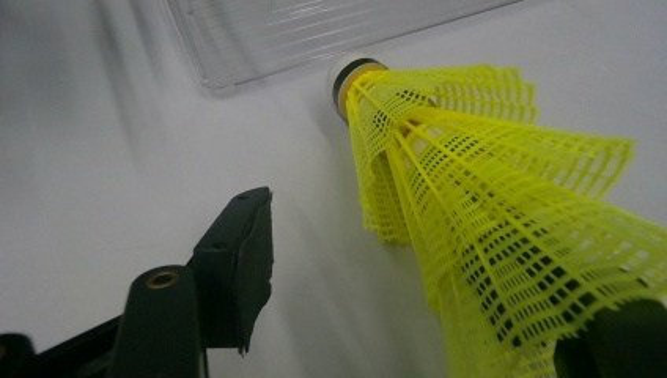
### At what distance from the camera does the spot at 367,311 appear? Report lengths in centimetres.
The range from the camera to the spot at 367,311 is 11.2 cm.

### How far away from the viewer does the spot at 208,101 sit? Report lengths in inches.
The spot at 208,101 lies at roughly 6.4 in from the camera.

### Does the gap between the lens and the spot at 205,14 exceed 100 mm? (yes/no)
Yes.

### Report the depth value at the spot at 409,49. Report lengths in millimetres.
Measured from the camera, the spot at 409,49 is 185 mm away.

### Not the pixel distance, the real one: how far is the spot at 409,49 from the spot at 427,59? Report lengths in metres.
The distance from the spot at 409,49 to the spot at 427,59 is 0.011 m.

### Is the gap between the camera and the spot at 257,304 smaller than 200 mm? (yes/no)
Yes.

